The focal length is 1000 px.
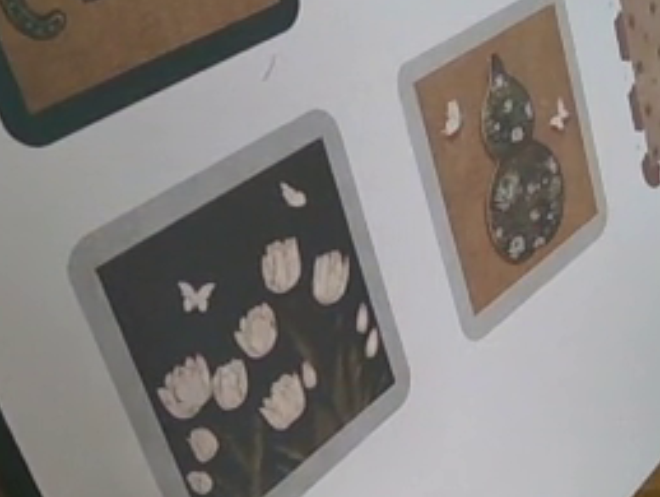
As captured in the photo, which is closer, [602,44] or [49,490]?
[49,490]

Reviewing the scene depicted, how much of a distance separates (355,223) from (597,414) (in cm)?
6.3

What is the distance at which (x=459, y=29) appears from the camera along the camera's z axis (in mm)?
131

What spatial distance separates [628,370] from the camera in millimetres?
165

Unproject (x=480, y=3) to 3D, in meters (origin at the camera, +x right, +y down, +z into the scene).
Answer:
(0.019, -0.032, 0.134)

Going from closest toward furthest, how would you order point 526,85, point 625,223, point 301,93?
1. point 301,93
2. point 526,85
3. point 625,223

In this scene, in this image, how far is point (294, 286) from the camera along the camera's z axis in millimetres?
112

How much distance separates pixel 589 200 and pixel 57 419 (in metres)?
0.095

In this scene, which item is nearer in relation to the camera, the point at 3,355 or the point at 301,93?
the point at 3,355

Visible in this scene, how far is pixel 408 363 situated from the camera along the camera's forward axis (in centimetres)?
12.6

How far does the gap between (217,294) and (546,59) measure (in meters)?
0.067

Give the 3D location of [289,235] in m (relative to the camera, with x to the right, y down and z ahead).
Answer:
(-0.005, -0.001, 0.111)

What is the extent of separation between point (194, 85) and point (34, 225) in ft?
0.076

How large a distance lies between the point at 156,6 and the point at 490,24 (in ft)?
0.179

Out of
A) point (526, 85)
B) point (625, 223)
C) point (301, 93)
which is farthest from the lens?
point (625, 223)

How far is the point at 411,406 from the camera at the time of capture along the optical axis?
0.127m

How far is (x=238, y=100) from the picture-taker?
0.105 m

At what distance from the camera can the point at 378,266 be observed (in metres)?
0.122

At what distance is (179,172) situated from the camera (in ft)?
0.328

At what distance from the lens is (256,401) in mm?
108

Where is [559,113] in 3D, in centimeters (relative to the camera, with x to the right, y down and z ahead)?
(3.3, -1.9, 14.9)

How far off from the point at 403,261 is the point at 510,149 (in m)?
0.027
